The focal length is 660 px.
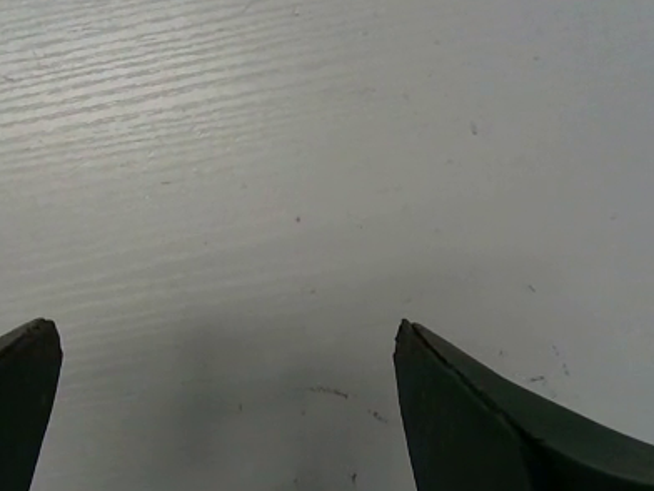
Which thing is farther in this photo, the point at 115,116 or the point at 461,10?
the point at 461,10

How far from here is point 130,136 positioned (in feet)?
0.750

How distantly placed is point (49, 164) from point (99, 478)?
11.7cm

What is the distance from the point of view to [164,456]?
0.239 m

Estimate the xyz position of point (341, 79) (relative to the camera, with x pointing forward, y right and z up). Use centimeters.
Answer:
(24.4, 0.5, 6.1)

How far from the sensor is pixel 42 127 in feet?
0.727

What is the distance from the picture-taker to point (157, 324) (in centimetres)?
23.5

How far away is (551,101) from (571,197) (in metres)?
0.038

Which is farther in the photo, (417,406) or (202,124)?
(202,124)

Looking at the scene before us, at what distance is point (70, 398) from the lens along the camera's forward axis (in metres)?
0.230

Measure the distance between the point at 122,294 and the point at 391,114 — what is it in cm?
12.0

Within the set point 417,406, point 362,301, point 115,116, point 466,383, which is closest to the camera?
point 466,383

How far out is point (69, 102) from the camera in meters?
0.223

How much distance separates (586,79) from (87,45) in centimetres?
18.9

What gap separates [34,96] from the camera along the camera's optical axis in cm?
22.0

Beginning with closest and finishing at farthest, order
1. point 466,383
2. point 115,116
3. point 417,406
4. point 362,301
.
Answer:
point 466,383 < point 417,406 < point 115,116 < point 362,301

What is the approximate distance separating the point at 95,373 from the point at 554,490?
193 millimetres

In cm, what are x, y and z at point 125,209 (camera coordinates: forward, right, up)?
(23.0, -7.3, 1.3)

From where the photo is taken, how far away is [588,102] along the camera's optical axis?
0.876 ft

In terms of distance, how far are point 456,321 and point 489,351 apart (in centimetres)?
1.9

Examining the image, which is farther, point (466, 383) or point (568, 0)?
point (568, 0)

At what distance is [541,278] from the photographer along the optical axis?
268 millimetres

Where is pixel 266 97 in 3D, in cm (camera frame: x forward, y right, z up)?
(23.9, -2.3, 5.4)
